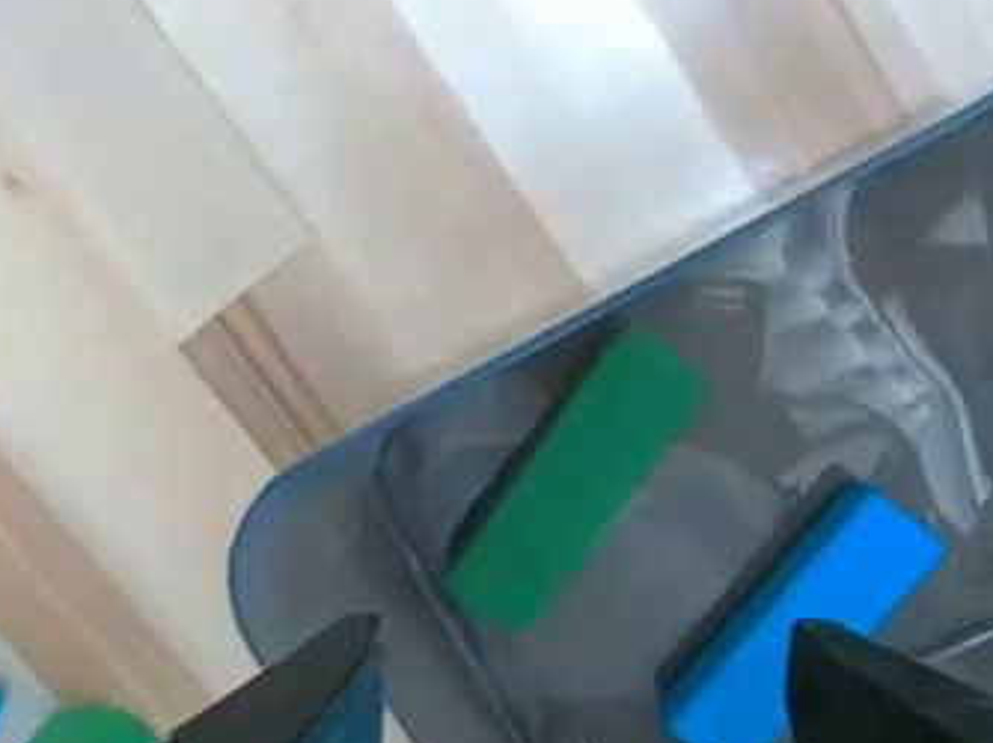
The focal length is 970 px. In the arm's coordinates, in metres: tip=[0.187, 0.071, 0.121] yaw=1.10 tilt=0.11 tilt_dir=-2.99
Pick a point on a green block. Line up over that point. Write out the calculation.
Green block: pixel (616, 423)
Going straight down, the gripper lands at: (579, 445)
Offset right in the image ≈ 0.008 m
Offset up in the image ≈ 0.005 m
Image right, in the arm's axes = (cos(yaw), sin(yaw)) = (cos(1.10), sin(1.10)) = (0.454, 0.891)
Image up, in the arm's axes = (-sin(yaw), cos(yaw)) = (-0.891, 0.454)
Move = offset right · image right + offset up · image up = 0.008 · (0.454, 0.891) + 0.005 · (-0.891, 0.454) = (-0.001, 0.009) m
New position = tip + move = (0.187, 0.071) + (-0.001, 0.009) = (0.186, 0.080) m
Length of the move = √((-0.001)² + 0.009²) = 0.009 m
Already lined up (within 0.02 m)? 0.009 < 0.02, so yes
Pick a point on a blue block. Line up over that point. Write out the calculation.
Blue block: pixel (860, 560)
Going straight down, the gripper lands at: (579, 445)
Offset right in the image ≈ 0.066 m
Offset up in the image ≈ -0.026 m
Image right, in the arm's axes = (cos(yaw), sin(yaw)) = (cos(1.10), sin(1.10)) = (0.454, 0.891)
Image up, in the arm's axes = (-sin(yaw), cos(yaw)) = (-0.891, 0.454)
Move = offset right · image right + offset up · image up = 0.066 · (0.454, 0.891) + (-0.026) · (-0.891, 0.454) = (0.053, 0.047) m
New position = tip + move = (0.187, 0.071) + (0.053, 0.047) = (0.240, 0.118) m
Length of the move = √(0.053² + 0.047²) = 0.071 m
Already lined up (within 0.02 m)? 0.071 ≥ 0.02, so no
